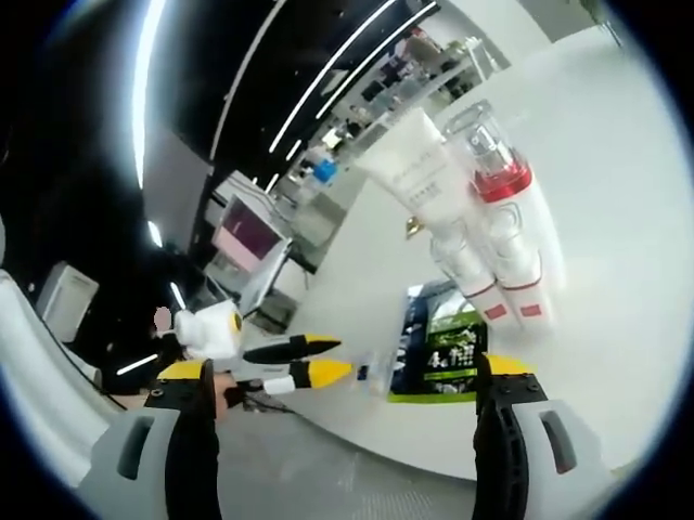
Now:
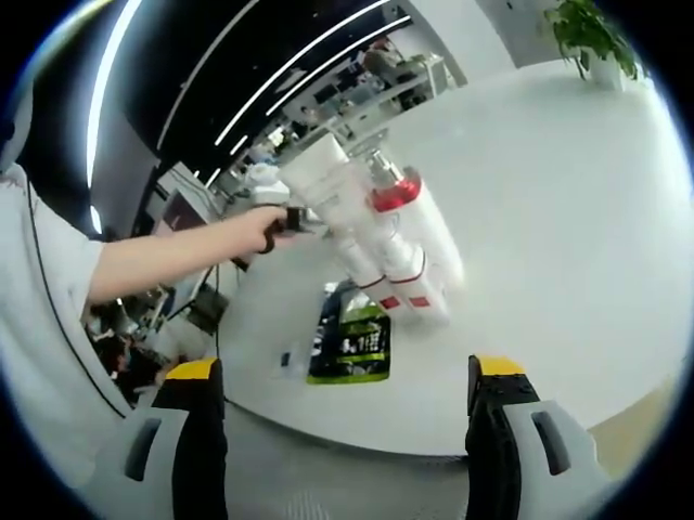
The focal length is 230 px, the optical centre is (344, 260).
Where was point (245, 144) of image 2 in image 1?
[300, 148]
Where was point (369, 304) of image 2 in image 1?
[461, 311]
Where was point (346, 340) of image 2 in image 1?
[435, 353]
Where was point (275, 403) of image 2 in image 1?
[350, 420]
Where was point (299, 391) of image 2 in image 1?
[378, 410]
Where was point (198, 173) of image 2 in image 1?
[257, 180]
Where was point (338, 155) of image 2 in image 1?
[432, 134]
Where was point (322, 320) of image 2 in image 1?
[406, 329]
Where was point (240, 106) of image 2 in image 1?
[288, 112]
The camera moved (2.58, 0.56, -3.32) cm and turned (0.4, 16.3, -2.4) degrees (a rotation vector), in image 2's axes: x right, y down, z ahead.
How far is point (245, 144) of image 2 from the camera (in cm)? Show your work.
Match in image 1: (300, 148)
Lens distortion: too large to triangulate
Estimated depth: about 397.4 cm
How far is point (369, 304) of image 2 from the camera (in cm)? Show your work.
Match in image 1: (461, 311)
Lens distortion: too large to triangulate
Estimated depth: about 28.0 cm
